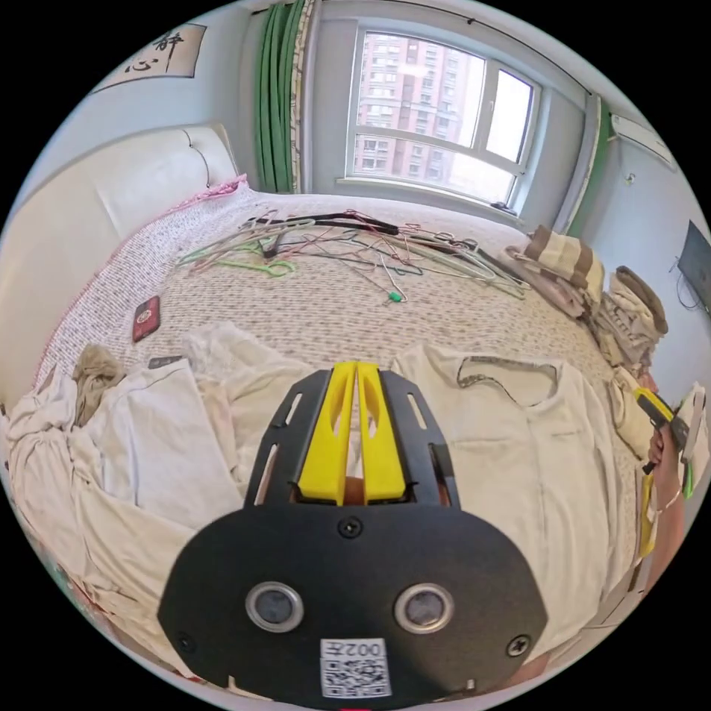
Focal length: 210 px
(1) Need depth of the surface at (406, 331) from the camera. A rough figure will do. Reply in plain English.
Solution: The surface at (406, 331) sits about 47 cm away.
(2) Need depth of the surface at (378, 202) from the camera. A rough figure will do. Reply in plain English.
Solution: The surface at (378, 202) sits about 114 cm away.
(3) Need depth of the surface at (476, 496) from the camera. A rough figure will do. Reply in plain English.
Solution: The surface at (476, 496) sits about 26 cm away.
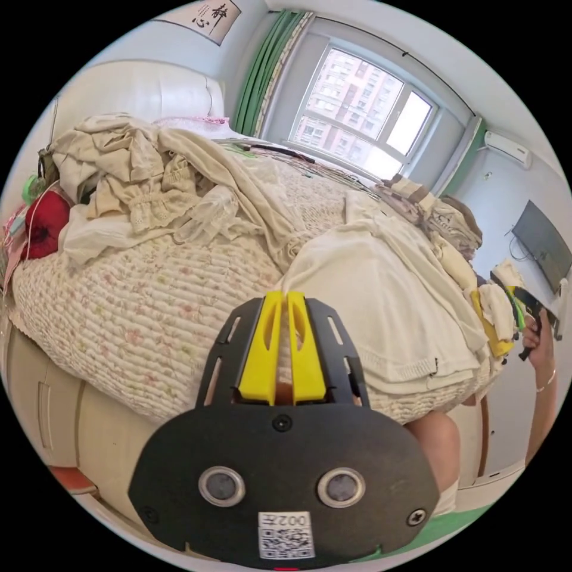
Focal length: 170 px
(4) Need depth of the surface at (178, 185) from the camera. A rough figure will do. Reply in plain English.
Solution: The surface at (178, 185) sits about 23 cm away.
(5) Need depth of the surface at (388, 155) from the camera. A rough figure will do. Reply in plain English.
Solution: The surface at (388, 155) sits about 199 cm away.
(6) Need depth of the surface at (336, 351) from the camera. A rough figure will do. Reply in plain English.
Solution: The surface at (336, 351) sits about 8 cm away.
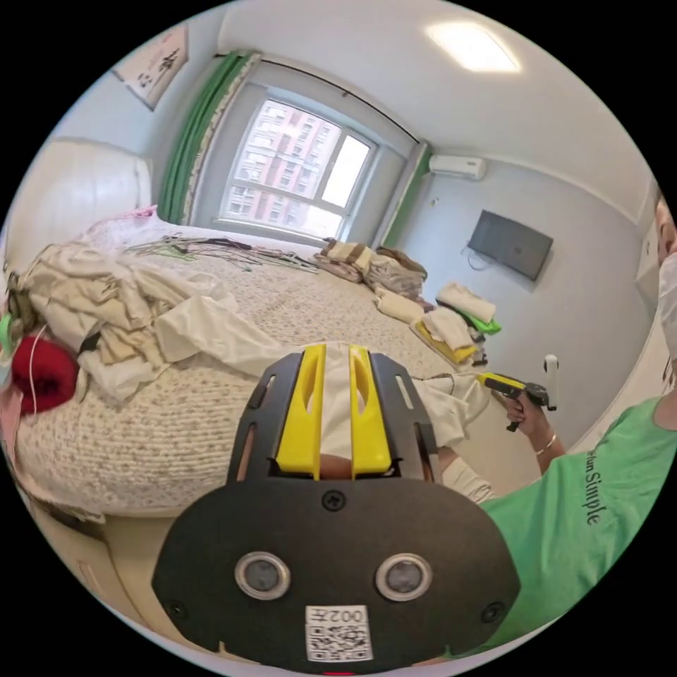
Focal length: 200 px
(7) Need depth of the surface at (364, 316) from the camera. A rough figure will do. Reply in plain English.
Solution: The surface at (364, 316) sits about 100 cm away.
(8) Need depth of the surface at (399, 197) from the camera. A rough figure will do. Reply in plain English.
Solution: The surface at (399, 197) sits about 279 cm away.
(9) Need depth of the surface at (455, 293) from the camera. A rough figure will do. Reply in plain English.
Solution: The surface at (455, 293) sits about 111 cm away.
